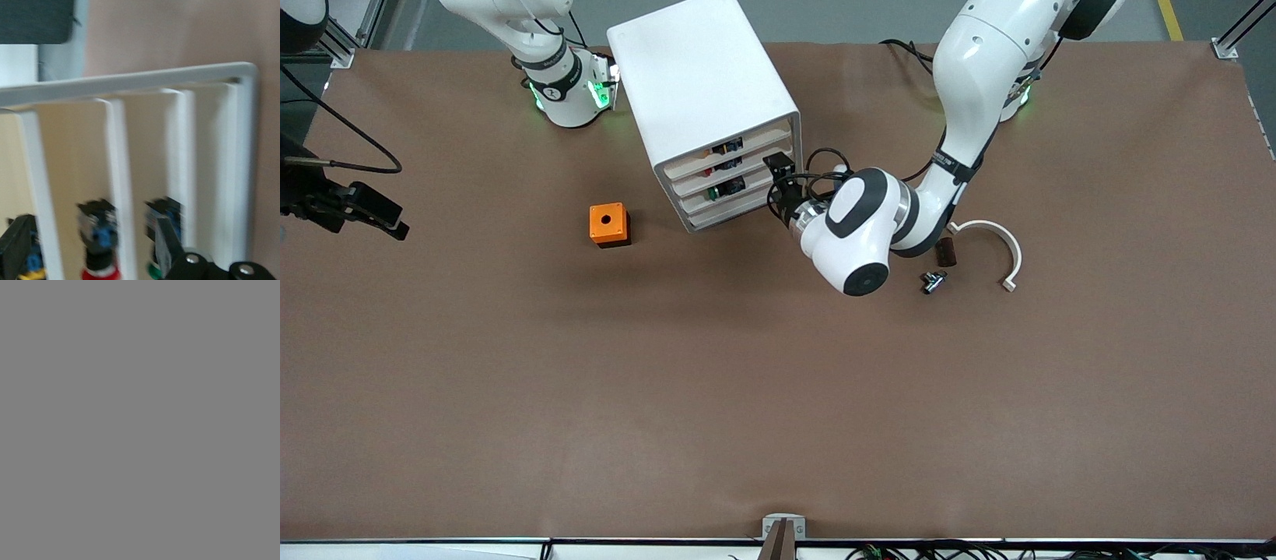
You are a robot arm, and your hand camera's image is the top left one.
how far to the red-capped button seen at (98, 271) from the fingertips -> Approximately 107 millimeters.
